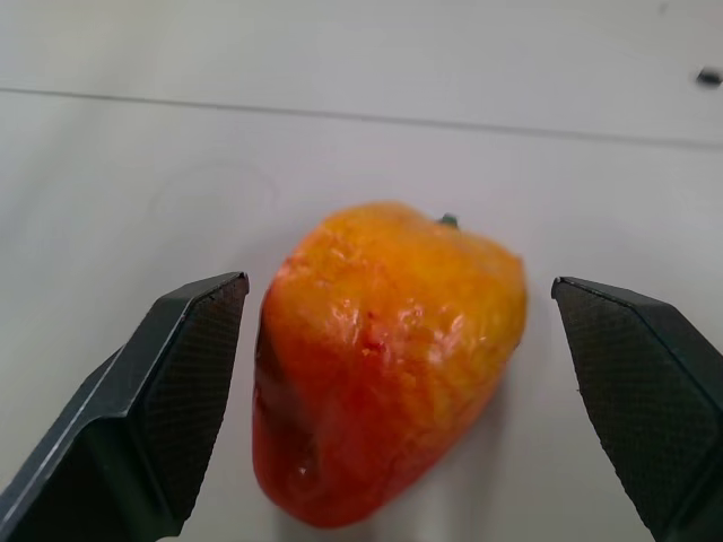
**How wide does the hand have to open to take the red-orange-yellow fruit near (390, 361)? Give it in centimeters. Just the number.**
4.7

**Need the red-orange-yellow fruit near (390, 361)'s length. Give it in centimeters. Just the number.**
6.8

